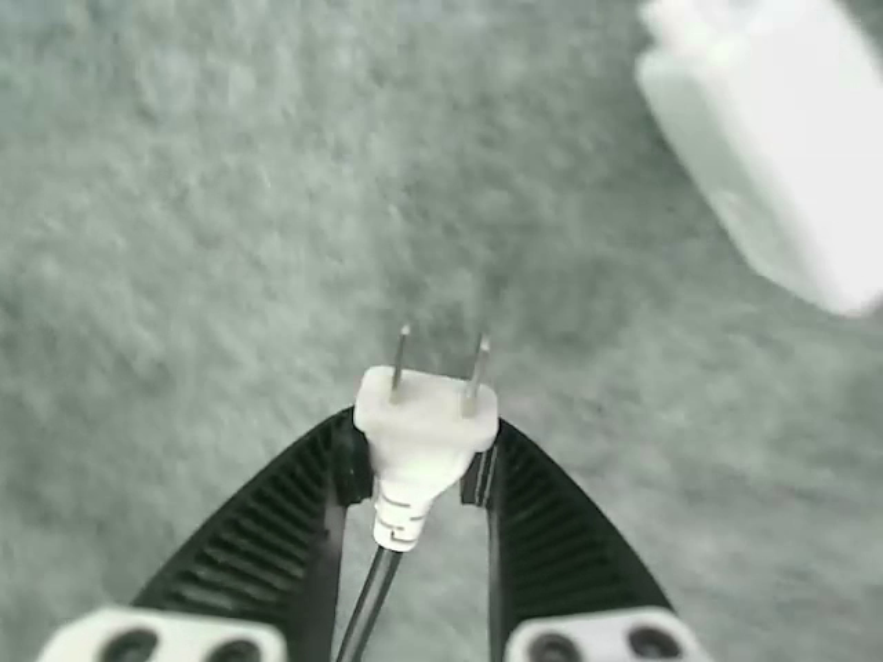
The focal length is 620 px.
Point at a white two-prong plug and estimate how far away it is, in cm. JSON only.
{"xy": [424, 421], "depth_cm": 11.1}
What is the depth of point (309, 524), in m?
0.095
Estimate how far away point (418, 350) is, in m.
0.138
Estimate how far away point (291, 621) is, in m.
0.079
